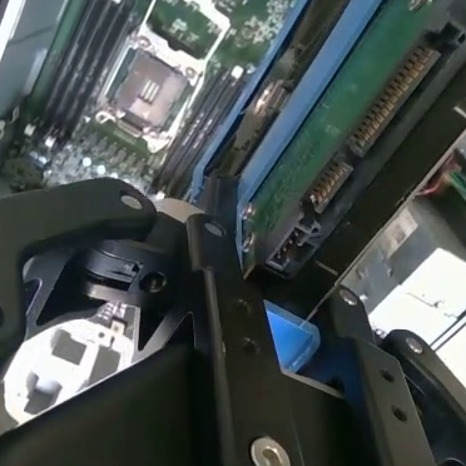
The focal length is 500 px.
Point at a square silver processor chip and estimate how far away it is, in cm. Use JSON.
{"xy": [150, 89], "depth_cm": 46.3}
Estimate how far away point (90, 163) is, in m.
0.496
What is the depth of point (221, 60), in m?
0.452
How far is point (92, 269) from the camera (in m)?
0.103
